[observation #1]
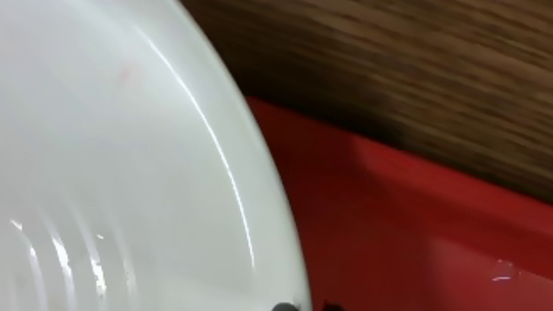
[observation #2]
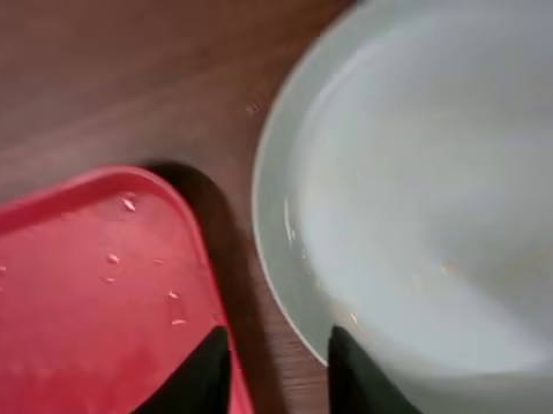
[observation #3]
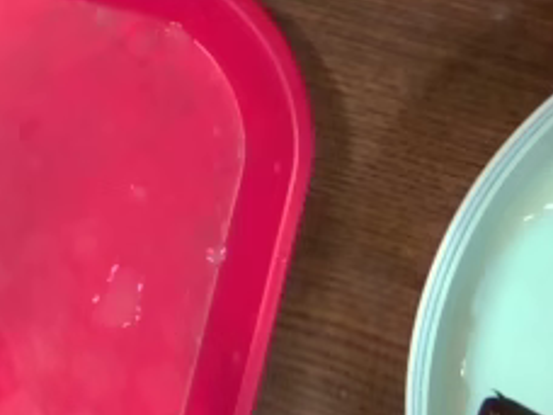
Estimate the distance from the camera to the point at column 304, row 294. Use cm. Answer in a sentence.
Seen from the camera, the point at column 304, row 294 lies at a depth of 20.7 centimeters.
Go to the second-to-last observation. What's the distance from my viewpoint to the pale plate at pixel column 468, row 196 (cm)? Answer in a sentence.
The distance from the camera to the pale plate at pixel column 468, row 196 is 16.6 centimeters.
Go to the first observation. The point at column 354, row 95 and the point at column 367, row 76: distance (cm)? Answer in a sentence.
Going straight from the point at column 354, row 95 to the point at column 367, row 76 covers 0.5 centimeters.
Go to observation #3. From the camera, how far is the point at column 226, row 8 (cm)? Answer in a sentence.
From where the picture was taken, the point at column 226, row 8 is about 18.4 centimeters away.
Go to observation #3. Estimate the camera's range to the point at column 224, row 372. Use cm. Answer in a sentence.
The camera sees the point at column 224, row 372 at a depth of 19.6 centimeters.
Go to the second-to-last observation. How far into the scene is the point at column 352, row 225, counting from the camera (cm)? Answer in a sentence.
Measured from the camera, the point at column 352, row 225 is 17.9 centimeters away.
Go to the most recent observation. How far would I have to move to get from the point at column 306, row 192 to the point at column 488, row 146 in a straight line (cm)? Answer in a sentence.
The straight-line distance between the point at column 306, row 192 and the point at column 488, row 146 is 4.6 centimeters.
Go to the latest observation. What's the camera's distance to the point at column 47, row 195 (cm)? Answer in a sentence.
From where the picture was taken, the point at column 47, row 195 is about 19.5 centimeters away.
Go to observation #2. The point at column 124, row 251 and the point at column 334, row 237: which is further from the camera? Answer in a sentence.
Comparing the point at column 334, row 237 and the point at column 124, row 251, the more distant object is the point at column 124, row 251.
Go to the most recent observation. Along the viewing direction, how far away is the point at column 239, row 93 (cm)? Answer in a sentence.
The distance between the camera and the point at column 239, row 93 comes out to 19.8 centimeters.
